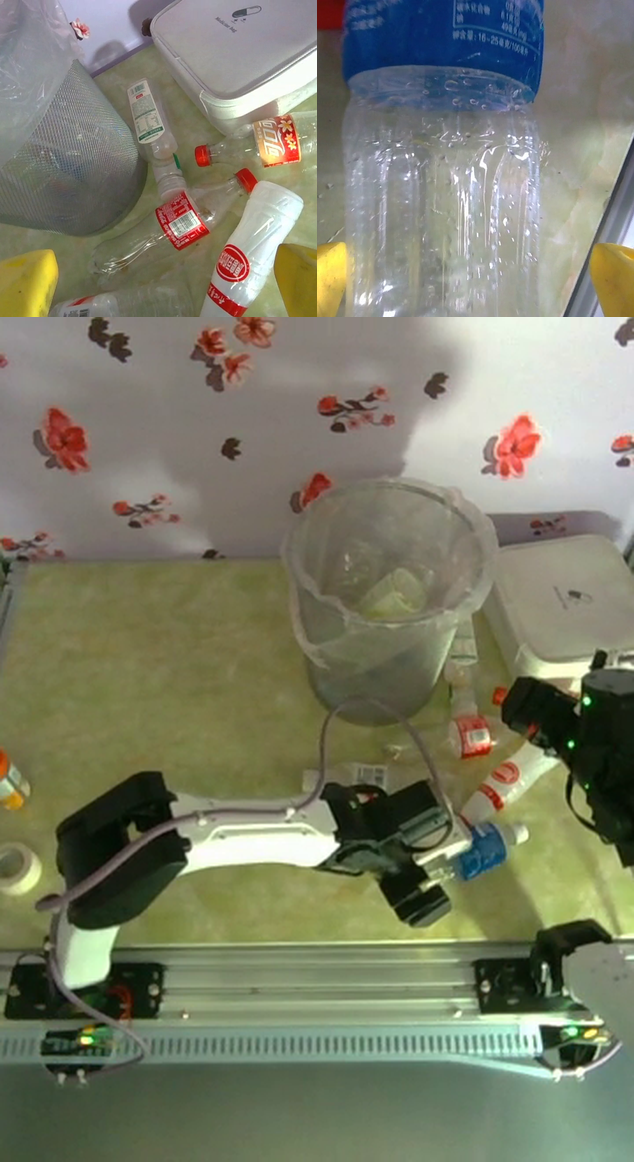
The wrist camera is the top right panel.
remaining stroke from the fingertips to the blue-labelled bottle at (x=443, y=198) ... 22 millimeters
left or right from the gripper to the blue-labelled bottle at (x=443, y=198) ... left
